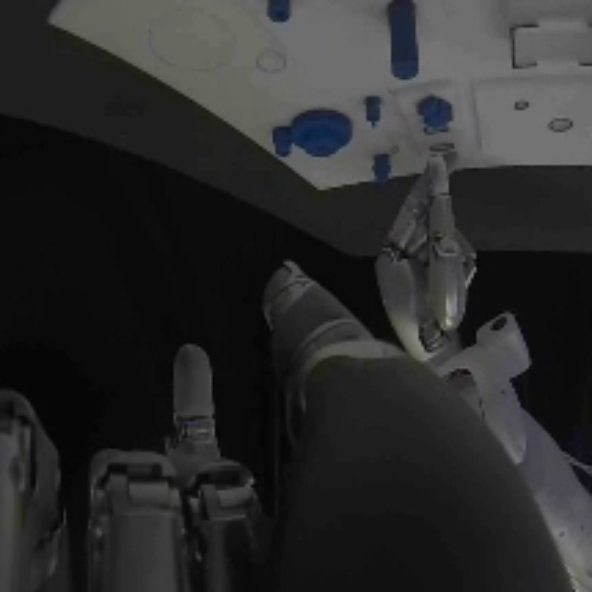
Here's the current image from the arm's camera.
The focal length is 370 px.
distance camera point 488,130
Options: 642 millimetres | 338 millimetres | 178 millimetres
338 millimetres
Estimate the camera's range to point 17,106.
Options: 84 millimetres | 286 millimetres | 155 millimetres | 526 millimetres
286 millimetres
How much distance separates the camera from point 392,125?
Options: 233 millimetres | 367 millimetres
367 millimetres
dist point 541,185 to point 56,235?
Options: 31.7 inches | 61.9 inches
31.7 inches
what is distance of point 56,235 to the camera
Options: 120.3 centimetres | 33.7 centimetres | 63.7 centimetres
63.7 centimetres
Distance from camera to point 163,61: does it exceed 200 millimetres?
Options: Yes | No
Yes
